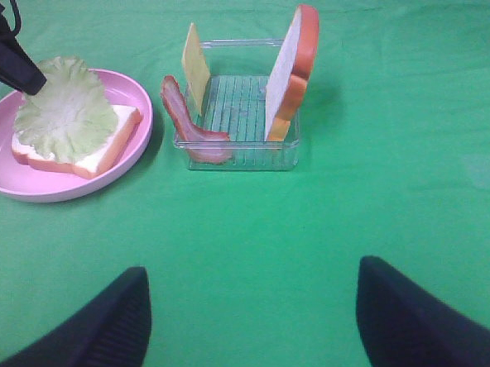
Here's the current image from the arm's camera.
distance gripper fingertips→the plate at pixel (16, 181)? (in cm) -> 43.2 cm
